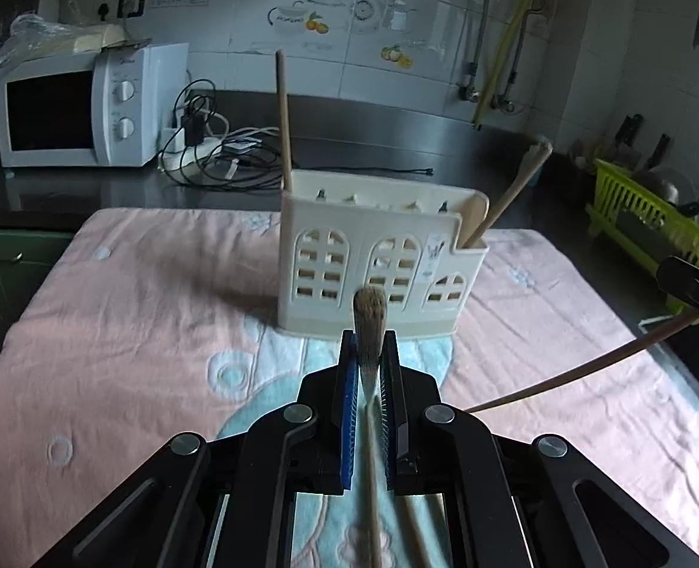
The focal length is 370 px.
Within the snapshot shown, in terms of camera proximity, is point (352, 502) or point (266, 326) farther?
point (266, 326)

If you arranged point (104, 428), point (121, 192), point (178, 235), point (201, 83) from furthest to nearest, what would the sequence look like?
point (201, 83)
point (121, 192)
point (178, 235)
point (104, 428)

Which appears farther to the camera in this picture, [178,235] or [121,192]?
[121,192]

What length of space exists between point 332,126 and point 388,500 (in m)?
0.964

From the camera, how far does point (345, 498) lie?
9.00 inches

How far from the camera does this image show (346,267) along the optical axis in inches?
12.16

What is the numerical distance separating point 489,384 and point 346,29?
0.945m

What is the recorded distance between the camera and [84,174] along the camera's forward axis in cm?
59.6

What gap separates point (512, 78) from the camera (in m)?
0.929

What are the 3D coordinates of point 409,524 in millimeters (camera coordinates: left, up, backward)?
(-39, -171, -215)

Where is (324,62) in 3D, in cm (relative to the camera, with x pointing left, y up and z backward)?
(7.8, 60.9, -87.7)

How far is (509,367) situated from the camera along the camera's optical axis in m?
0.352

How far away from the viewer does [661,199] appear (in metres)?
0.527

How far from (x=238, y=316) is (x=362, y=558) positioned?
25.2cm

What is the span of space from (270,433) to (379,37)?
3.476 feet

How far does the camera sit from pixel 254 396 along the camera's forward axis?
28.7cm

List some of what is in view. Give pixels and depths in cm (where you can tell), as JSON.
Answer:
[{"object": "wooden chopstick", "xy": [369, 329]}, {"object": "microwave", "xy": [78, 109], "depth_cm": 52.0}, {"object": "green dish rack", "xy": [659, 222], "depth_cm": 54.5}, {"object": "white utensil holder", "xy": [377, 266], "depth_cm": 31.2}]

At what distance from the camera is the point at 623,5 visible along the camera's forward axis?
65.7 cm
